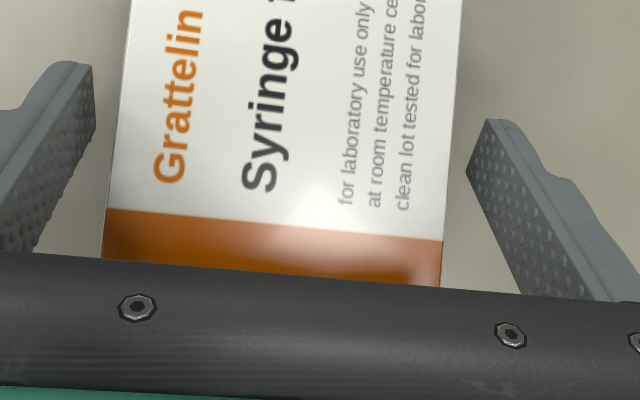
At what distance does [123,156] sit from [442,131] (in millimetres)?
85

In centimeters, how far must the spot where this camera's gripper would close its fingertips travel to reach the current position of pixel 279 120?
1.5

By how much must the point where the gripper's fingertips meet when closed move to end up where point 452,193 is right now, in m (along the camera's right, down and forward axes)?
(0.063, 0.020, 0.071)

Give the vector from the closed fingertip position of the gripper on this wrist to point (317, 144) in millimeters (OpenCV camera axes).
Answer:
(7, 8, -13)

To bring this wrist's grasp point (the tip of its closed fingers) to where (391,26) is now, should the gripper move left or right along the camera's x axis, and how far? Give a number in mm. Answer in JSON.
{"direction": "right", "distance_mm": 27}

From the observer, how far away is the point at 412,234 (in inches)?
6.01

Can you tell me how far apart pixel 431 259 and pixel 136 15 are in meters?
0.101

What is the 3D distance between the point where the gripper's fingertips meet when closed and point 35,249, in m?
0.115

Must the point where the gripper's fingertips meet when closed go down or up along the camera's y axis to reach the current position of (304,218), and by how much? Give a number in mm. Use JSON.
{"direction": "down", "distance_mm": 28}

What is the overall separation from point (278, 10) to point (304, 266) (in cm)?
6.9

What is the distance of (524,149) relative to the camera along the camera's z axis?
5.96 inches

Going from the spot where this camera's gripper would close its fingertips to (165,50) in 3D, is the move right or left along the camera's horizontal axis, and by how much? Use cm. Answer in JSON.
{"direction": "left", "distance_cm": 3.3}

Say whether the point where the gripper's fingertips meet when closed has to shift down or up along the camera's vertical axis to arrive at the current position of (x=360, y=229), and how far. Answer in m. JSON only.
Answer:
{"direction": "down", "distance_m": 0.031}

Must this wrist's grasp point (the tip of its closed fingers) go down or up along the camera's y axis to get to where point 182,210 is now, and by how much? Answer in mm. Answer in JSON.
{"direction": "down", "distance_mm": 25}

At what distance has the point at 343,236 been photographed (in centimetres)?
15.0

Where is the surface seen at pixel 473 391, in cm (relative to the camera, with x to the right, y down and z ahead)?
(1.9, 2.4, 6.9)

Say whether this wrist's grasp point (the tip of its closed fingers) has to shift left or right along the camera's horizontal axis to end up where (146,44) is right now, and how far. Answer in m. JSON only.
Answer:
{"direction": "left", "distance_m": 0.037}

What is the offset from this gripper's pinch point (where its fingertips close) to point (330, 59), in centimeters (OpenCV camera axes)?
(1.0, -1.5, -1.1)

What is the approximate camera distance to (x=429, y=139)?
0.509 ft

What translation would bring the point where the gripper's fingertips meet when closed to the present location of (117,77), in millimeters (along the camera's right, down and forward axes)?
(-70, -25, 53)
